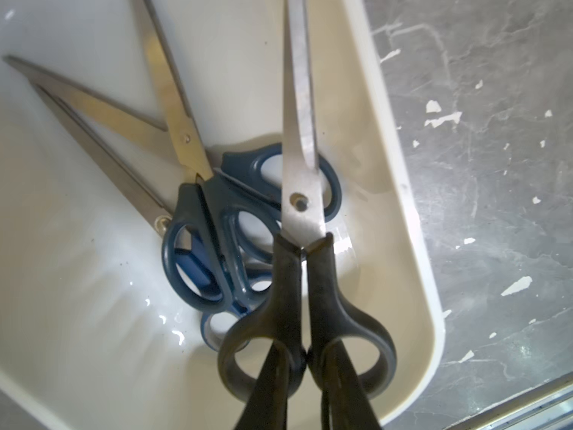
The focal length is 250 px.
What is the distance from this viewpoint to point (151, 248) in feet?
0.519

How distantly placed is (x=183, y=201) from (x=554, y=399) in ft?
1.250

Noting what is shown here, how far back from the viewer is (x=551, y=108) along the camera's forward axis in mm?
148

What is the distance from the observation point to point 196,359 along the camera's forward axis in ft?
0.606

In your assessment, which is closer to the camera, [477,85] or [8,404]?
[477,85]

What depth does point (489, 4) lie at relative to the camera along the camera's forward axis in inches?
5.03

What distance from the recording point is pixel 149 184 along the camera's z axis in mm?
146

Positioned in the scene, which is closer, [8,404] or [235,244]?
[235,244]

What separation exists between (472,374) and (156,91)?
313 millimetres

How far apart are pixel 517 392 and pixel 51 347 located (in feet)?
1.182

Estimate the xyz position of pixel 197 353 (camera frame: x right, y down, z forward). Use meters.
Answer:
(-0.062, 0.091, 0.185)

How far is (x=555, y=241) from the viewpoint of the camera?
0.181 m

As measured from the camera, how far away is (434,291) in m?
0.105

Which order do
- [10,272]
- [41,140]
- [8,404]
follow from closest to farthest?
[10,272], [41,140], [8,404]

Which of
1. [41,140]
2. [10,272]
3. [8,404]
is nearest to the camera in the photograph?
[10,272]

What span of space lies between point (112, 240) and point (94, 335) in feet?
0.155

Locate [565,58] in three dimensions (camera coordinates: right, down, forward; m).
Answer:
(0.168, -0.088, 0.139)

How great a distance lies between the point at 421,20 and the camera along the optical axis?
0.128 m

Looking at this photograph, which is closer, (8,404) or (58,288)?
(58,288)

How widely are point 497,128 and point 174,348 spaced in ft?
0.827

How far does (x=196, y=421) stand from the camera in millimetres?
157

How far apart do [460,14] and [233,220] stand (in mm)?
162

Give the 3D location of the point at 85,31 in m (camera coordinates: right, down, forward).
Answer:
(-0.091, -0.078, 0.120)
